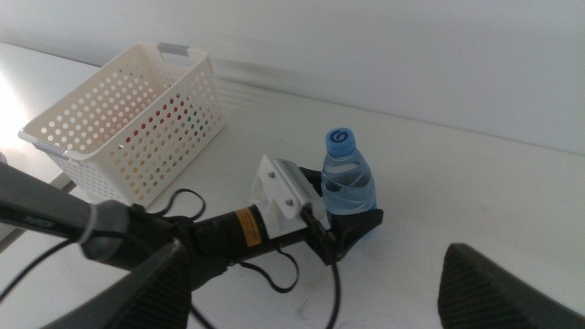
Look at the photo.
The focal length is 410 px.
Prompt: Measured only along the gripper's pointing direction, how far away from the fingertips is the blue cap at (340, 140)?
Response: 13 in

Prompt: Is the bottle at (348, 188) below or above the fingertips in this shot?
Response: Above

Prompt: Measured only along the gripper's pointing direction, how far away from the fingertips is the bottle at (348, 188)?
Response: 13 in

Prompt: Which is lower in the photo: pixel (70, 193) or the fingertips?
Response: The fingertips

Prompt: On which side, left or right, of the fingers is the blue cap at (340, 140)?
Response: Right

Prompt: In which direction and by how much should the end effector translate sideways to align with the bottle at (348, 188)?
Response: Right by 2 in

